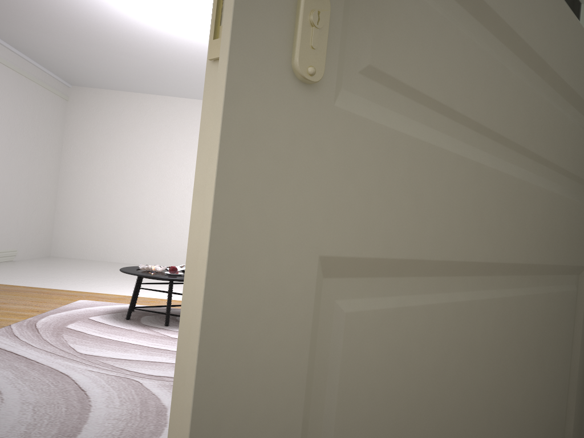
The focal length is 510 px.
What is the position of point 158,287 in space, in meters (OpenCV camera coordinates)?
(-2.07, 0.92, 6.79)

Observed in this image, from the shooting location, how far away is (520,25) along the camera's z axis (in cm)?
70

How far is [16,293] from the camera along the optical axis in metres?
5.31

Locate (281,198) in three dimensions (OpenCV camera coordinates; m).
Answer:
(-0.02, -0.02, 0.38)

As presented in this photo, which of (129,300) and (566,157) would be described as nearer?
(566,157)

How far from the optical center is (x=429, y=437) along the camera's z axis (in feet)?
1.93

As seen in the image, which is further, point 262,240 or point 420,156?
point 420,156

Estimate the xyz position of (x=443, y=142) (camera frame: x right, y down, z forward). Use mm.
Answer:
(148, -87, 568)

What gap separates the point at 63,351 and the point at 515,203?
3.38 meters

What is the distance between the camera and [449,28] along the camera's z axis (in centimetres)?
56

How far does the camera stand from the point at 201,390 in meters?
0.33

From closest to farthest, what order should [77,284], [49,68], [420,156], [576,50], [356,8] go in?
[356,8], [420,156], [576,50], [77,284], [49,68]

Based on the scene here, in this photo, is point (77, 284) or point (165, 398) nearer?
point (165, 398)

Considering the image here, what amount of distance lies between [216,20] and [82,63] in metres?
8.67

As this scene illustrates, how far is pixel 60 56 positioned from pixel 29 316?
491cm

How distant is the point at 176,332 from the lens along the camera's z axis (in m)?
4.21

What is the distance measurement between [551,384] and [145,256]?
9280 millimetres

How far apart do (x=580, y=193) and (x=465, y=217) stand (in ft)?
1.81

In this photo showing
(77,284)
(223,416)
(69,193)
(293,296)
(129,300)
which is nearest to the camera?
(223,416)

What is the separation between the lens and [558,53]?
2.74 feet

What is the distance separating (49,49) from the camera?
736 cm

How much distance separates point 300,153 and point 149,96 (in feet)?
32.5

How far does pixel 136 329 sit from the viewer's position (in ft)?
13.7
